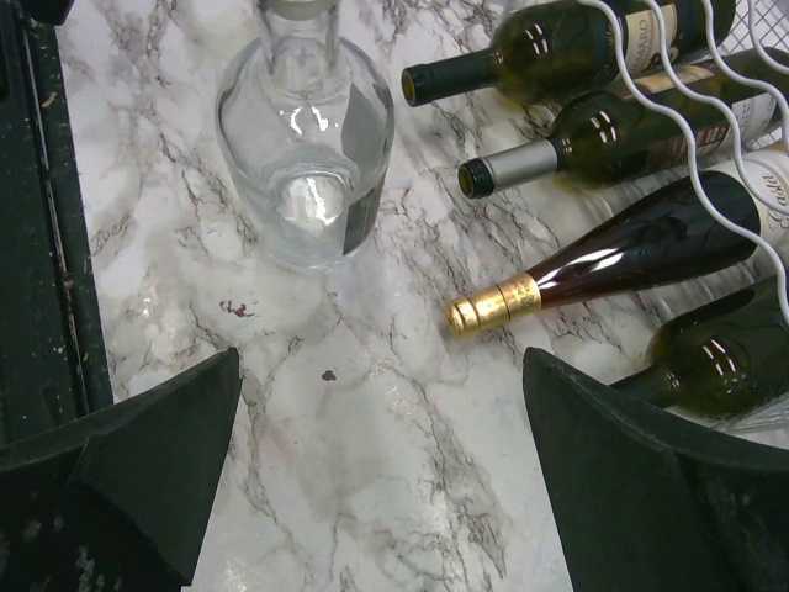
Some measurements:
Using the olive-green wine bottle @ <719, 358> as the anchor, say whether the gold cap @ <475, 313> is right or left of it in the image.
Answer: left
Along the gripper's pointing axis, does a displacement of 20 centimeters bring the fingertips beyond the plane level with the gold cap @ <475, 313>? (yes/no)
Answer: yes
